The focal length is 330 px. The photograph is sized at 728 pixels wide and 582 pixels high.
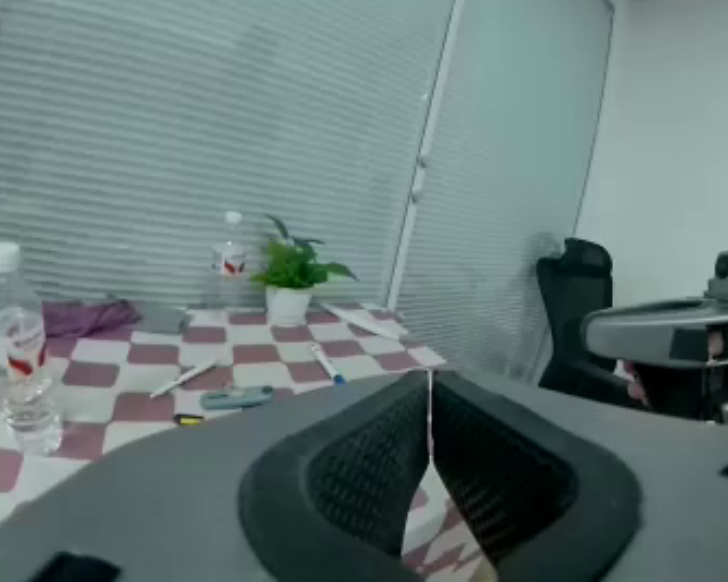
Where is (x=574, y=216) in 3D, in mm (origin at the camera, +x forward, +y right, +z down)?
(1484, 1111, -355)

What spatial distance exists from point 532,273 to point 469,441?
1.552m

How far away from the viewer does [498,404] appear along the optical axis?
87mm

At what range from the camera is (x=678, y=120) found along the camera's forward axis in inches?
40.43

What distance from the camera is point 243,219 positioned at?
75.2 centimetres

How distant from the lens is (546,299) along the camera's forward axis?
4.434ft

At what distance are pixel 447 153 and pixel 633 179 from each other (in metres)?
1.173

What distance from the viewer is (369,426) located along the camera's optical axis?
0.087 metres

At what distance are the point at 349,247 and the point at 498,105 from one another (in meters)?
0.737

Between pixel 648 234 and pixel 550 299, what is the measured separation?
2.141 feet

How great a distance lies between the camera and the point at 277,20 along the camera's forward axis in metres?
0.585

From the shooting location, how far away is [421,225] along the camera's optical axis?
1.003m

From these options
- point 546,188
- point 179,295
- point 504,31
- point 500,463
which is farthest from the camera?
point 546,188

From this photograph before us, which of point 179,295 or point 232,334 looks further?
point 179,295

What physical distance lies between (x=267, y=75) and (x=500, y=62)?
820mm

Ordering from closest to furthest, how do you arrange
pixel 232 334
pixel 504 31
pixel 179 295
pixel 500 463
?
pixel 500 463 → pixel 232 334 → pixel 179 295 → pixel 504 31

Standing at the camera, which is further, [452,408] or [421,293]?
[421,293]

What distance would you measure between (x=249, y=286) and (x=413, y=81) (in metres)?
0.703

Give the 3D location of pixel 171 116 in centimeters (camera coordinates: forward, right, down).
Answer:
(59.2, -41.9, -33.6)

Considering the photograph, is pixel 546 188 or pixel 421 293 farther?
pixel 546 188

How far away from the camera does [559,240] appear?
1474 millimetres

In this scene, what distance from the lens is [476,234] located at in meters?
1.143

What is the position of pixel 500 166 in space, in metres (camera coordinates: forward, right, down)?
(1.083, 0.503, -0.452)
